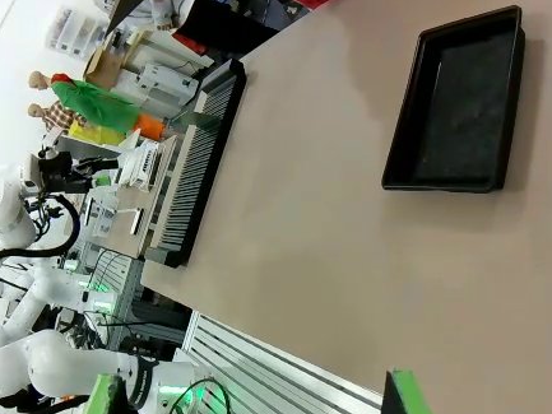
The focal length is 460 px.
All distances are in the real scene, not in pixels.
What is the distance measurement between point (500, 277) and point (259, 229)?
432 millimetres

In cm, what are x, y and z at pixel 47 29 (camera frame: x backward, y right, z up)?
(-490.9, -274.7, 225.6)

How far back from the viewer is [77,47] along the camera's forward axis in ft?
16.533

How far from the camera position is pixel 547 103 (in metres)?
0.344

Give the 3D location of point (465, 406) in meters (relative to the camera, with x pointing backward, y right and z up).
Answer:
(-0.315, 0.152, -0.152)

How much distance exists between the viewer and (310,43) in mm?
790

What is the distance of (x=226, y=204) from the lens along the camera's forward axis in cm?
86.3

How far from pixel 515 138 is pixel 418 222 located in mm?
127

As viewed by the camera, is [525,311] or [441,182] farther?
[441,182]

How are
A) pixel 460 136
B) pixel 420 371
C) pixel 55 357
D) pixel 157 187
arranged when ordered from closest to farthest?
pixel 420 371, pixel 460 136, pixel 55 357, pixel 157 187

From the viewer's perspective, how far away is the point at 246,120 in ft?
3.039

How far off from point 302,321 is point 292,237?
0.423 feet

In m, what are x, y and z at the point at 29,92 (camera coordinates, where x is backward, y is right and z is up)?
(-4.882, -2.919, 1.449)

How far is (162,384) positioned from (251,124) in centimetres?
61.3

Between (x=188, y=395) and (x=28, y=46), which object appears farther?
(x=28, y=46)

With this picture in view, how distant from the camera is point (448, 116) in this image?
431 millimetres

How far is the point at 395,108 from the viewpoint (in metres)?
0.528

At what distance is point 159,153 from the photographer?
222.6 centimetres

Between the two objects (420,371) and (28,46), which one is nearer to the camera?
(420,371)

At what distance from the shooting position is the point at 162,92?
547.9cm

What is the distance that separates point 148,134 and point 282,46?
3.604 metres

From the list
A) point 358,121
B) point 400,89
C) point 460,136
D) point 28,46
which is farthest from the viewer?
point 28,46

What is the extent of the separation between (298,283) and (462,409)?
11.43 inches
